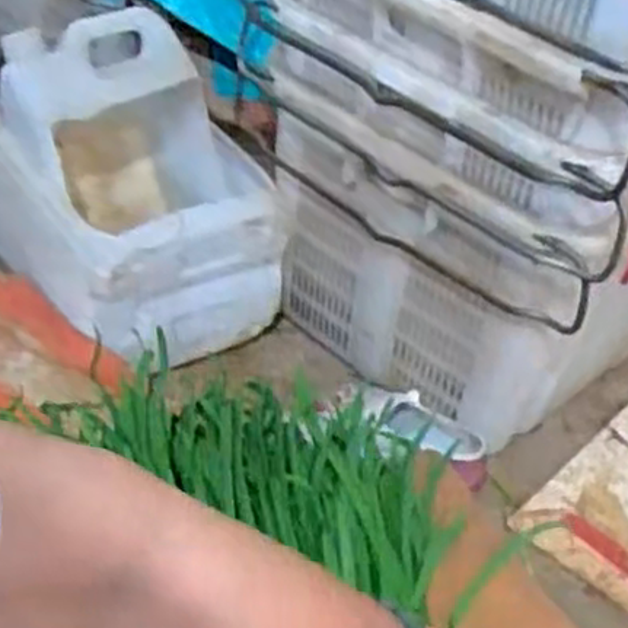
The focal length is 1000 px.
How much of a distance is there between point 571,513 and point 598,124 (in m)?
0.451

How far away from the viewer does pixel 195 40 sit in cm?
129.8

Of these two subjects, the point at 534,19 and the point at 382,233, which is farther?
the point at 382,233

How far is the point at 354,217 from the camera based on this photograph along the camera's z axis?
3.778ft

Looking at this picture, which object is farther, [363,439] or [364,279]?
[364,279]

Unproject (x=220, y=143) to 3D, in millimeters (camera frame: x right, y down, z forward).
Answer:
(-114, -206, 1243)

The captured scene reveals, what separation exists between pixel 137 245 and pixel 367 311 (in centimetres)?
29.7

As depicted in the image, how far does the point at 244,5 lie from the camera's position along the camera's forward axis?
1.119 meters

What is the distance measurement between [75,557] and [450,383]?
2.791 ft

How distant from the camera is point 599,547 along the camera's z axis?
1084 millimetres

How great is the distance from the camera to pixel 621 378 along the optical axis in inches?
53.67

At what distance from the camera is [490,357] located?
1100mm

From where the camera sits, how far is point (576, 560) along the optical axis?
3.498 feet

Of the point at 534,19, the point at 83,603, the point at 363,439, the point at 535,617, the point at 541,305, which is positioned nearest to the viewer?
the point at 83,603

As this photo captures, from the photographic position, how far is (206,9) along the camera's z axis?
1200 millimetres

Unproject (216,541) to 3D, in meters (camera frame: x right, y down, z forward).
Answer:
(-0.035, 0.082, 0.356)

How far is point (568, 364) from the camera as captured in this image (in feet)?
3.666

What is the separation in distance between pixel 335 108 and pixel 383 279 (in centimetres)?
20.3

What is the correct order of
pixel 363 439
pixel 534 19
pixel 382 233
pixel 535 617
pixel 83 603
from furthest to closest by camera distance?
1. pixel 382 233
2. pixel 534 19
3. pixel 363 439
4. pixel 535 617
5. pixel 83 603

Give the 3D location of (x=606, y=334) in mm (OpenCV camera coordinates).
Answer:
(330, 24, 1133)

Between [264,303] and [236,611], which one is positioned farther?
[264,303]

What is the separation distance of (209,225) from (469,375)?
0.335m

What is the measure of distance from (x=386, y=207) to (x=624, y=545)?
457 millimetres
